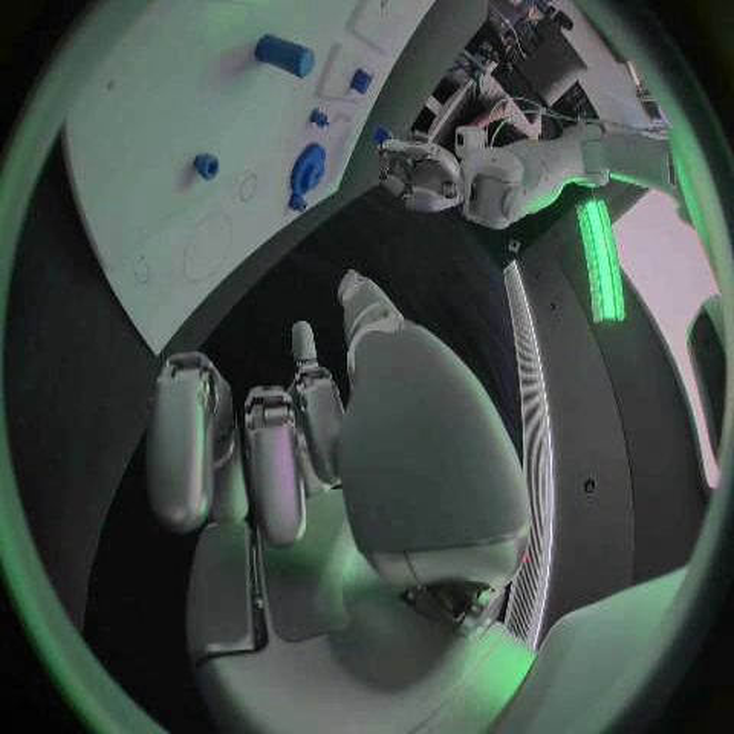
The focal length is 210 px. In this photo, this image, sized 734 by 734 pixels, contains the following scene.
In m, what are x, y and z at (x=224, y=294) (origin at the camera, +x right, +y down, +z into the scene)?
(-0.193, -0.082, 0.249)

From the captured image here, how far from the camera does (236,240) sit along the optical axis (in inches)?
7.74

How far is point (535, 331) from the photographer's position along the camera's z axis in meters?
1.547

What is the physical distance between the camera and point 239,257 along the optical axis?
0.223m

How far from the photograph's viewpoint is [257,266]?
297 mm

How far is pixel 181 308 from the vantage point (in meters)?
0.164

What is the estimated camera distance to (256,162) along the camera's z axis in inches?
5.76

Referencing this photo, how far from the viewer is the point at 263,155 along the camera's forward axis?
148 mm

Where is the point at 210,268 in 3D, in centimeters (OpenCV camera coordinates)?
(-16.3, -8.5, 18.0)

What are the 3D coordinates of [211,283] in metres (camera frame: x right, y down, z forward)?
(-0.173, -0.077, 0.196)

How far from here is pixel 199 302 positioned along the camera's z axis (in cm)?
19.0

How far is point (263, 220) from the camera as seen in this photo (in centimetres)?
22.4
